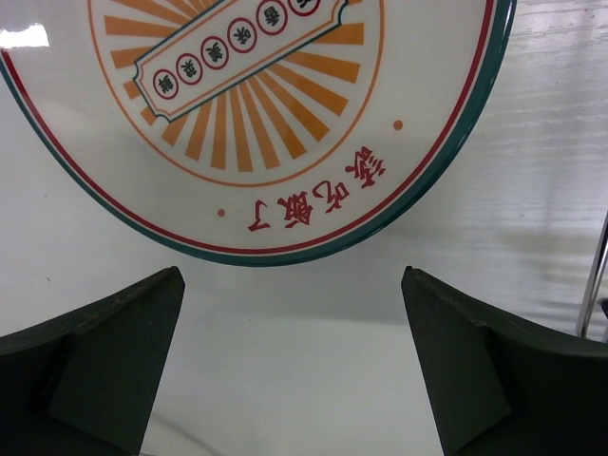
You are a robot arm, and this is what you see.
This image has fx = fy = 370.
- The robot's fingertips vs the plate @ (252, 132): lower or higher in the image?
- The robot's fingertips are lower in the image.
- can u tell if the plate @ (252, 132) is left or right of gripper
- Confirmed: left.
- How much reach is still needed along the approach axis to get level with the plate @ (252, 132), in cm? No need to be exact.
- Approx. 6cm.
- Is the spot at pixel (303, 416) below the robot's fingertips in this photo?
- Yes.
